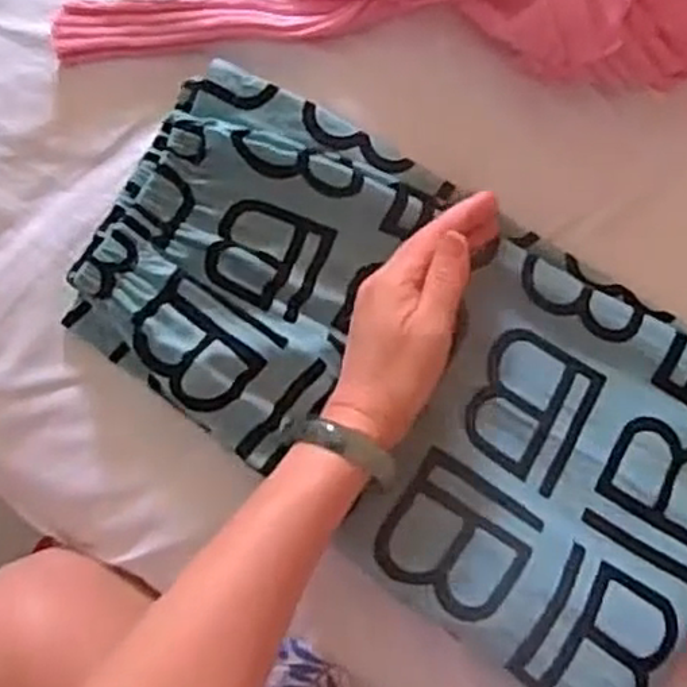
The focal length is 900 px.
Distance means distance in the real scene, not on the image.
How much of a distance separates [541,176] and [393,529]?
0.752ft

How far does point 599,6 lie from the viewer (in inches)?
19.18

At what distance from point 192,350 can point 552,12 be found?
0.921 ft

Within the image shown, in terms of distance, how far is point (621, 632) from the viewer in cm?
50.4

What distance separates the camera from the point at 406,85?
54.1 cm

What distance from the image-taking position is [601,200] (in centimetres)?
55.2

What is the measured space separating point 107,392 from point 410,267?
0.194 meters

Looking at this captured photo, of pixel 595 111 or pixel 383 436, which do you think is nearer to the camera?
pixel 383 436

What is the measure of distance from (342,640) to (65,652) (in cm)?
15.3

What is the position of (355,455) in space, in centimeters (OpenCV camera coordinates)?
(0.7, 5.7, 47.9)

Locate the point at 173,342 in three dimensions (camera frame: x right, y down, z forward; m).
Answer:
(-0.094, -0.002, 0.508)

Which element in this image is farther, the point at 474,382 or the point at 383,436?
the point at 474,382

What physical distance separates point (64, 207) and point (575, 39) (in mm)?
323

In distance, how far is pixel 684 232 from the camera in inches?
21.92

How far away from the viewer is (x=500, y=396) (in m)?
0.542

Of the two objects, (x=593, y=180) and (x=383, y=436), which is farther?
(x=593, y=180)

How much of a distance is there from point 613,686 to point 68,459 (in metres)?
0.329

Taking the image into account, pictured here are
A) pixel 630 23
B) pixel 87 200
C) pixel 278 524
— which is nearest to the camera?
pixel 278 524

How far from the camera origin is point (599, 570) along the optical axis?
1.703 ft

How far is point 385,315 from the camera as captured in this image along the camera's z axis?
0.484 meters

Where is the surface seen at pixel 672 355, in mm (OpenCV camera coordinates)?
(196, 7, 534)

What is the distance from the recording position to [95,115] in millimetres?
552

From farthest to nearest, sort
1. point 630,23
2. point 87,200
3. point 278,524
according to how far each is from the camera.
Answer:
1. point 87,200
2. point 630,23
3. point 278,524
